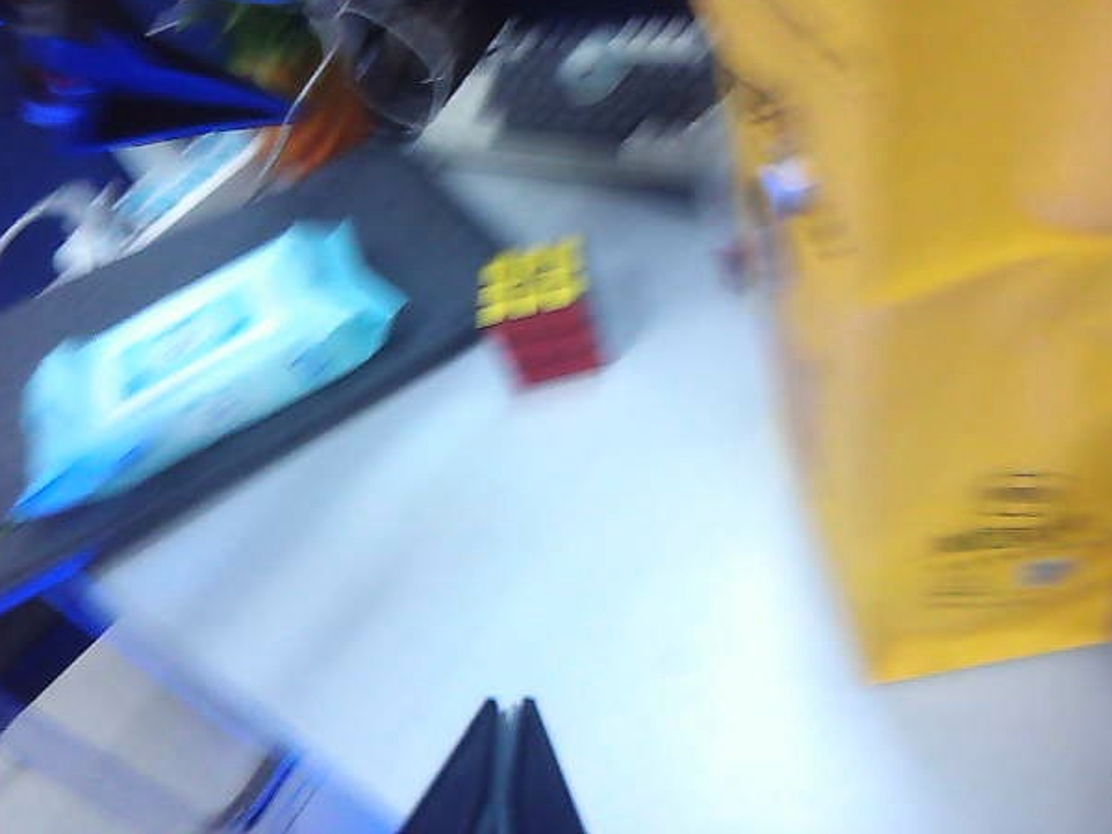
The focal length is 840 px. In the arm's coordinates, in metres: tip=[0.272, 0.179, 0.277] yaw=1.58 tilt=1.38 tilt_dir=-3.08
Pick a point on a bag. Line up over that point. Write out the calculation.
Bag: at (929, 278)
Where the gripper would land: below the image
Offset right in the image: about 0.076 m
Offset up in the image: about 0.115 m
Image right, in the arm's axes = (cos(yaw), sin(yaw)) = (cos(1.58), sin(1.58)) = (-0.009, 1.000)
Image up, in the arm's axes = (-sin(yaw), cos(yaw)) = (-1.000, -0.009)
Move = offset right * image right + offset up * image up = 0.076 * (-0.009, 1.000) + 0.115 * (-1.000, -0.009) = (-0.116, 0.075) m
Target = tip + move = (0.272, 0.179) + (-0.116, 0.075) = (0.156, 0.254) m
Distance to move = sqrt((-0.116)^2 + 0.075^2) = 0.138 m
Already lined up (within 0.02 m)? 0.138 >= 0.02, so no
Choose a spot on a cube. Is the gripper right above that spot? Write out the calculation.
Cube: at (542, 308)
Where the gripper would land: below the image
Offset right in the image: about -0.071 m
Offset up in the image: about 0.325 m
Image right, in the arm's axes = (cos(yaw), sin(yaw)) = (cos(1.58), sin(1.58)) = (-0.009, 1.000)
Image up, in the arm's axes = (-sin(yaw), cos(yaw)) = (-1.000, -0.009)
Move = offset right * image right + offset up * image up = -0.071 * (-0.009, 1.000) + 0.325 * (-1.000, -0.009) = (-0.324, -0.074) m
Target = tip + move = (0.272, 0.179) + (-0.324, -0.074) = (-0.052, 0.105) m
Distance to move = sqrt((-0.324)^2 + (-0.074)^2) = 0.332 m
Lined up (within 0.02 m)? 0.332 >= 0.02, so no
